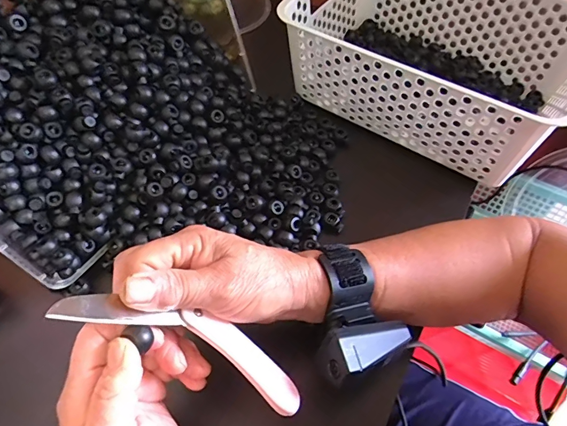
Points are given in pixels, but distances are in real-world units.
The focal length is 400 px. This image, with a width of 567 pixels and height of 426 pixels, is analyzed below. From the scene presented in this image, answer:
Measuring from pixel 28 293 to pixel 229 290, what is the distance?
0.27 metres

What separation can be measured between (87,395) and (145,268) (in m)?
0.07

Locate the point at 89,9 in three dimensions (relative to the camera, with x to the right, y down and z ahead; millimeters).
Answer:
(-191, -200, 397)

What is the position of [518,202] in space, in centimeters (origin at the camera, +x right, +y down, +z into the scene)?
(40.5, -1.8, 68.4)

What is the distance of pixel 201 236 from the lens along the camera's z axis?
10.17 inches

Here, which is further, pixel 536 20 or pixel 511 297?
pixel 536 20

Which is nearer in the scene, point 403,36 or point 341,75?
point 341,75

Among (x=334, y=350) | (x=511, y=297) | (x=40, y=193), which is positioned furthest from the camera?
(x=40, y=193)

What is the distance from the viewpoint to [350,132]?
1.575 ft

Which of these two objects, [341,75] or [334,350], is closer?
[334,350]

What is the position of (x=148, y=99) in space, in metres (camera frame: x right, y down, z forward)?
(-0.131, -0.111, 0.392)

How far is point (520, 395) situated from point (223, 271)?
1.802 ft

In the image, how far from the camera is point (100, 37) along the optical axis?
39.8 cm

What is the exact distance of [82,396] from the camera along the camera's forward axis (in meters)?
0.21

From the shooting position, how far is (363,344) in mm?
265

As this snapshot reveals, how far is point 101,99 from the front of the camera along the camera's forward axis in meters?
0.38

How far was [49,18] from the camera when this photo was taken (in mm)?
387

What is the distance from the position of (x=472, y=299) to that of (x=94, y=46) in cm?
39.9

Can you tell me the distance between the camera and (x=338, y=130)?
473 mm

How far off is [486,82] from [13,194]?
53.6cm

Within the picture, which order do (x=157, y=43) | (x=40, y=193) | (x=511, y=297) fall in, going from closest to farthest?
(x=511, y=297), (x=40, y=193), (x=157, y=43)

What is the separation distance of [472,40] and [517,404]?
51.2 cm

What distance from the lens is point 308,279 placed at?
0.892ft
